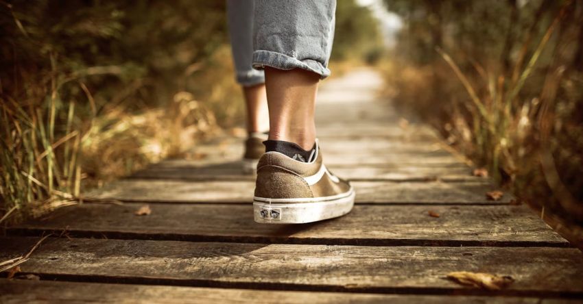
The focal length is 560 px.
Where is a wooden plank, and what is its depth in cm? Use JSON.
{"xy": [315, 232], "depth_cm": 78.1}
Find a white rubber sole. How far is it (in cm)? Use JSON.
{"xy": [302, 209], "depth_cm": 76.5}
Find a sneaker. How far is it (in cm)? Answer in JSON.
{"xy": [298, 190], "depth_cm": 76.9}
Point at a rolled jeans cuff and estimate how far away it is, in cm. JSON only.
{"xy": [287, 62], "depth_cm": 75.0}
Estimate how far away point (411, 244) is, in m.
0.742
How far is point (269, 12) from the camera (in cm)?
76.3
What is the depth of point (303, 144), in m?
0.821
